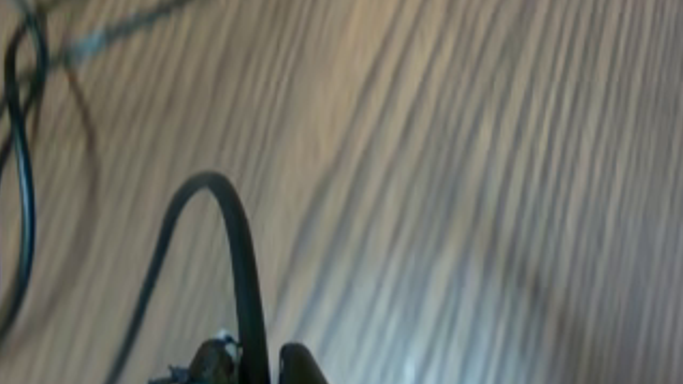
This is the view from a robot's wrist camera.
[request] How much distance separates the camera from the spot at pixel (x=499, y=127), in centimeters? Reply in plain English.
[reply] In camera coordinates, the spot at pixel (x=499, y=127) has a depth of 23.9 centimeters.
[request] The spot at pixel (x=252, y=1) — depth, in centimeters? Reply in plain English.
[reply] The estimated depth of the spot at pixel (x=252, y=1) from the camera is 28.6 centimeters.
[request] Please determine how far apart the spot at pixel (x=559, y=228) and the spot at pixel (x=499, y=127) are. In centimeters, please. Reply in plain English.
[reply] The straight-line distance between the spot at pixel (x=559, y=228) and the spot at pixel (x=499, y=127) is 3.8 centimeters.
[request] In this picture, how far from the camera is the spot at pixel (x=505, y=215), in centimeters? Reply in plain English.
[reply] The depth of the spot at pixel (x=505, y=215) is 23.1 centimeters.
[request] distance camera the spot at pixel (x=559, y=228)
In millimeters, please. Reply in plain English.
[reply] From the viewpoint of this photo, the spot at pixel (x=559, y=228) is 225 millimeters away.
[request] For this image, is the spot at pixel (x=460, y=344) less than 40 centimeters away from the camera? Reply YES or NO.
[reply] YES.
